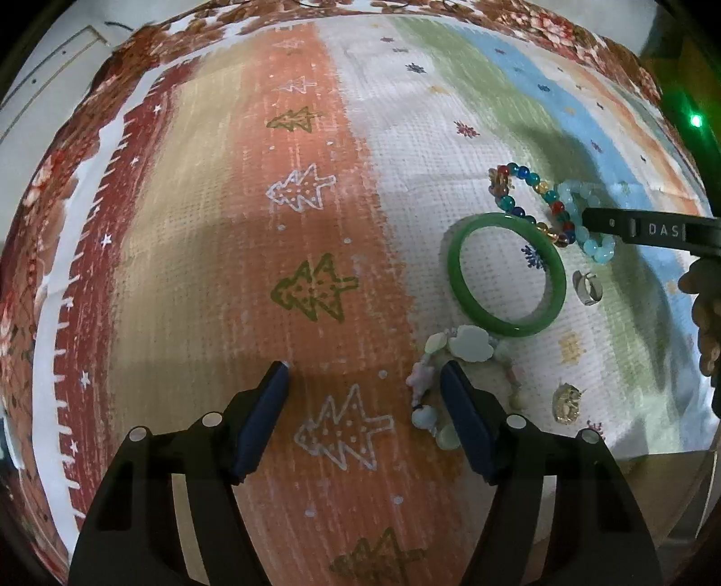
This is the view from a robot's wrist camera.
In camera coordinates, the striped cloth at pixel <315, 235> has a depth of 14cm.
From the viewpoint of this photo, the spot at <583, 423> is 11cm away.
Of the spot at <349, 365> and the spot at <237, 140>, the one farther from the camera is the spot at <237, 140>.
